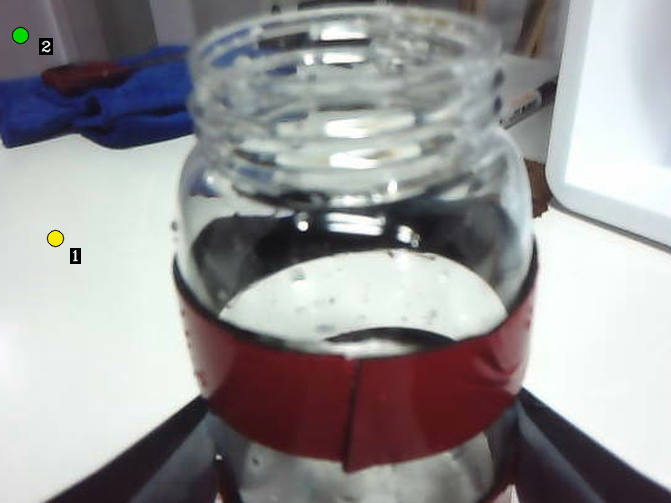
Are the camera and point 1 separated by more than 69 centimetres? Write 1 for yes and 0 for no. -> 0
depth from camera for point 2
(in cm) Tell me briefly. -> 318.4 centimetres from the camera.
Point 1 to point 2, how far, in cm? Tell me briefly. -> Straight line: 348.8 centimetres.
